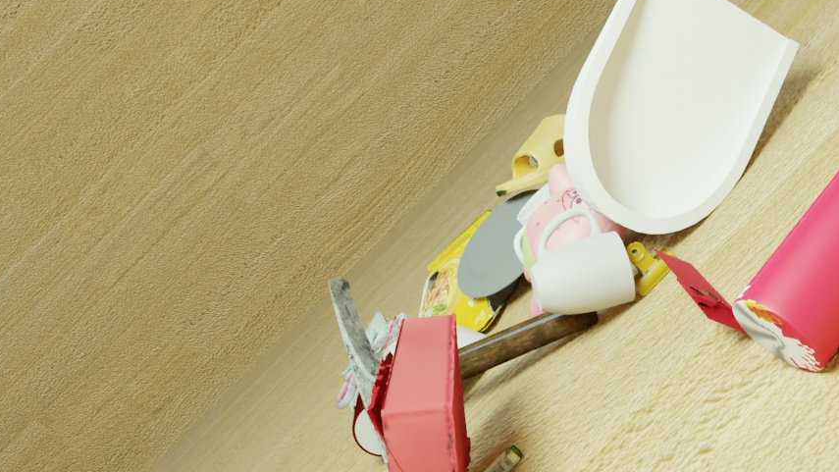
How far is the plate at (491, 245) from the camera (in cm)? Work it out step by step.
Edge pixels: (535, 192), (468, 296)
Real size across the view ≈ 17.0 cm
Apparent size = sqrt((535 - 468)^2 + (296 - 192)^2) = 124 px
Focal length ≈ 900 px
Depth = focal length * real size / apparent size = 900 * 17.0 / 124 = 123.4 cm
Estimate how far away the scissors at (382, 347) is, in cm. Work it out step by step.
Edge pixels: (392, 316), (341, 409)
Real size across the view ≈ 14.0 cm
Apparent size = sqrt((392 - 341)^2 + (409 - 316)^2) = 106 px
Depth = focal length * real size / apparent size = 900 * 14.0 / 106 = 118.9 cm
